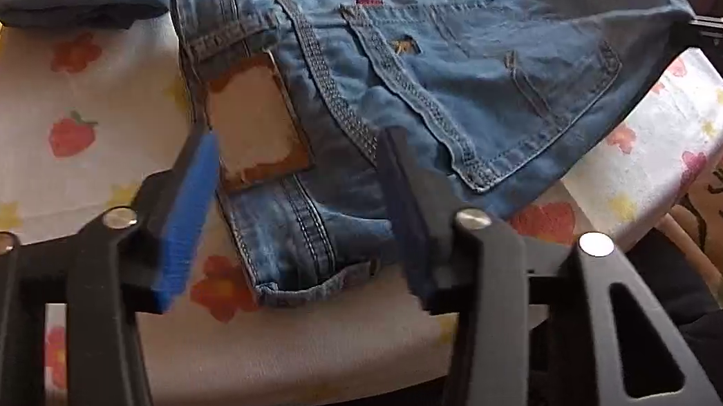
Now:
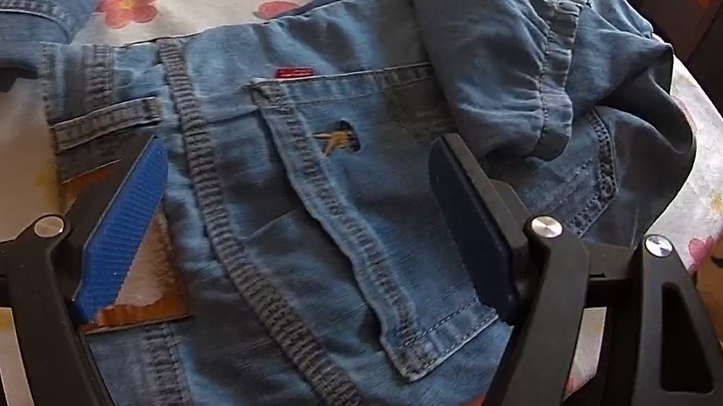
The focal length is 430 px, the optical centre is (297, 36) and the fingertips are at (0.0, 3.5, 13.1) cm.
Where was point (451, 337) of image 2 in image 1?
[505, 166]
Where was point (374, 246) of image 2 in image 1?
[437, 108]
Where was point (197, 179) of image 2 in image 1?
[309, 60]
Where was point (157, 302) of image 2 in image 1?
[287, 158]
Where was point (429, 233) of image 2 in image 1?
[476, 103]
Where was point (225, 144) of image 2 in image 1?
[327, 38]
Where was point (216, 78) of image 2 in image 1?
[312, 3]
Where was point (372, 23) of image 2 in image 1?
out of view
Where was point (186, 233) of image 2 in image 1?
[305, 99]
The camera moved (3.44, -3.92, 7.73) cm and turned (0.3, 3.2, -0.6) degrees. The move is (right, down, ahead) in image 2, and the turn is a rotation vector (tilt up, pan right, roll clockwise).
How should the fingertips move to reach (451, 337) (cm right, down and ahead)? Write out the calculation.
Match in image 1: (505, 166)
Lens distortion: too large to triangulate
Depth ~ 12.0 cm
Right of the camera ~ 5.6 cm
Down from the camera ~ 11.0 cm
Offset = (right, down, depth) - fingertips = (5.6, 11.0, 12.0) - (0.0, 3.5, 13.1) = (5.6, 7.5, -1.1) cm
Between the fingers? no
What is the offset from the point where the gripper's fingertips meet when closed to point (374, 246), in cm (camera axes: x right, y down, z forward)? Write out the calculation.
Match in image 1: (437, 108)
Lens distortion: too large to triangulate
Depth ~ 14.9 cm
Right of the camera ~ 2.9 cm
Down from the camera ~ 8.1 cm
Offset = (right, down, depth) - fingertips = (2.9, 8.1, 14.9) - (0.0, 3.5, 13.1) = (2.9, 4.6, 1.8) cm
Between the fingers? no
